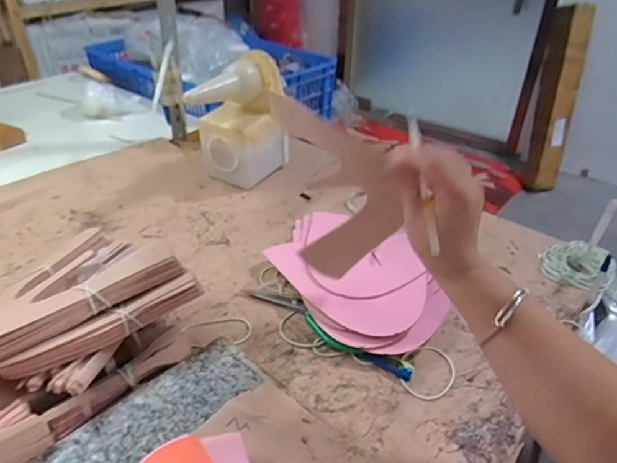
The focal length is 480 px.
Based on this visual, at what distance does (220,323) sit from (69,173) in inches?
17.79

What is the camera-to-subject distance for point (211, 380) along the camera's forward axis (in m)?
0.502

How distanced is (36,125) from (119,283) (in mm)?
624

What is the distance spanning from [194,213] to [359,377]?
38.9 centimetres

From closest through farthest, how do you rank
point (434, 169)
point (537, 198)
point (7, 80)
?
point (434, 169) < point (7, 80) < point (537, 198)

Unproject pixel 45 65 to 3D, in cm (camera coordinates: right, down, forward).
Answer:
(-100.2, -63.2, 183.5)

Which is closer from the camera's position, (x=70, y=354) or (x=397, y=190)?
(x=397, y=190)

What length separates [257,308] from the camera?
0.612 m

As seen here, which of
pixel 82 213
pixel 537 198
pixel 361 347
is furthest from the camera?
pixel 537 198

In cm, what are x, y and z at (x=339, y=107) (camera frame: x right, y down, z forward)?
(16.5, -65.4, 254.6)

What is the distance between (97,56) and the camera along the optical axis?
1.229 meters

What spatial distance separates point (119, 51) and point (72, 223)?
0.689m

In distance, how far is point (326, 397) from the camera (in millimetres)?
510

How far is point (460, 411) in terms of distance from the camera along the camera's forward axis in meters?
0.502

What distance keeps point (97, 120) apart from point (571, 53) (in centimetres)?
185.5

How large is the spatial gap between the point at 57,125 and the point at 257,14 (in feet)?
6.040

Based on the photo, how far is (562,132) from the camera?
2.127m

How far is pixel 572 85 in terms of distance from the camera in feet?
6.534

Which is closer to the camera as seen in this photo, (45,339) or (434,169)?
(434,169)

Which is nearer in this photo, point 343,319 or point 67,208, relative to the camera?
point 343,319

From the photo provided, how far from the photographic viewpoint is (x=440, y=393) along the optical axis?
51.9 centimetres

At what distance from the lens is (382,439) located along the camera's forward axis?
18.57 inches

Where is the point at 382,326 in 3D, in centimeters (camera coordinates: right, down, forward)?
(8.4, 10.9, 55.2)
